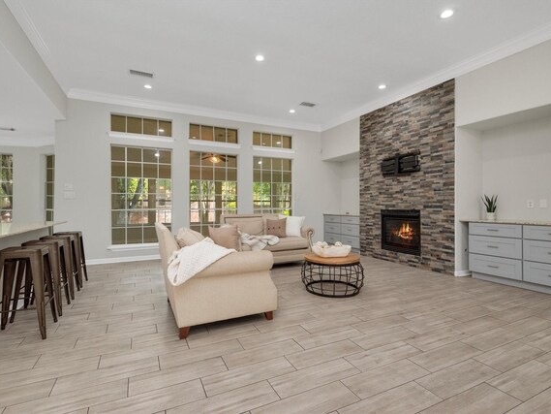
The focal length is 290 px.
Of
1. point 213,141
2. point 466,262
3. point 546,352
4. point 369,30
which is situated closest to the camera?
point 546,352

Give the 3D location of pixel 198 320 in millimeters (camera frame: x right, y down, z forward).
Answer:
(-672, 983, 2475)

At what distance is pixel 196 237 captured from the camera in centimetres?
304

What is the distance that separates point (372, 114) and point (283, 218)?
2.90 m

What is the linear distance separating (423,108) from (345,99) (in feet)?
5.00

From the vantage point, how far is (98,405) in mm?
1598

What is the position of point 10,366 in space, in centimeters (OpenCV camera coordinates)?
(-185, 111, 199)

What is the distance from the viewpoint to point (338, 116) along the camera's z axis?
694cm

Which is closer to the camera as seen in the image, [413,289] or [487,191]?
[413,289]

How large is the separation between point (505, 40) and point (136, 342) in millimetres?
5428

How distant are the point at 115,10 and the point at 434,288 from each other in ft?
16.7

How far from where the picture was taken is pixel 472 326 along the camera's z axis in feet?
8.63

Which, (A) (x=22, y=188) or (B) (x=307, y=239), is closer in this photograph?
(B) (x=307, y=239)

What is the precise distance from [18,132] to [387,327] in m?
8.22

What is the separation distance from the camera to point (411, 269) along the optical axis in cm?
500

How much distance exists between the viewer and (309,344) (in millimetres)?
2287

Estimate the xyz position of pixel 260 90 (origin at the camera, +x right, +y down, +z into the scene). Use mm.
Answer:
(-288, -2160, 5313)

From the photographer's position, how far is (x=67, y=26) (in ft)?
11.1

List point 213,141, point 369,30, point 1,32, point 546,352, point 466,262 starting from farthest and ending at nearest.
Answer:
point 213,141 > point 466,262 > point 369,30 > point 1,32 > point 546,352

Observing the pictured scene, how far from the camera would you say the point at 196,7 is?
121 inches

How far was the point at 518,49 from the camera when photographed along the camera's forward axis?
3.70 meters

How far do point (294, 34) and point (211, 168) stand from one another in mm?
3620

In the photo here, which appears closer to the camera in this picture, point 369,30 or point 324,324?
point 324,324
